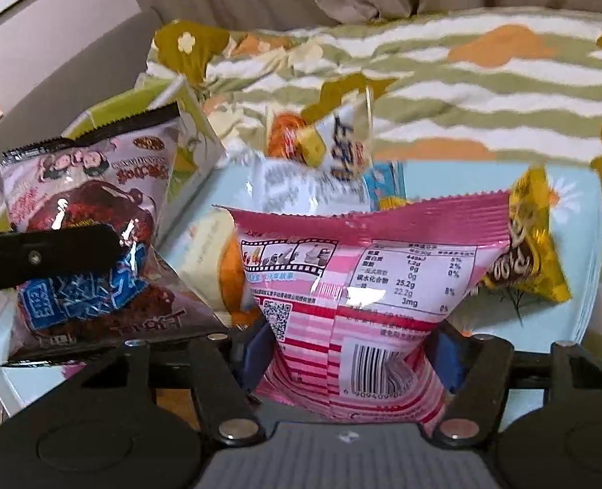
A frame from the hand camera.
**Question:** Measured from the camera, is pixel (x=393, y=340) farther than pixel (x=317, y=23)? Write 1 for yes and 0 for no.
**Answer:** 0

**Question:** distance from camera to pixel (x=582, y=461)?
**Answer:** About 3.8 centimetres

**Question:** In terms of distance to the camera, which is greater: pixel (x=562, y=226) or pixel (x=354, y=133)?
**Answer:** Pixel (x=354, y=133)

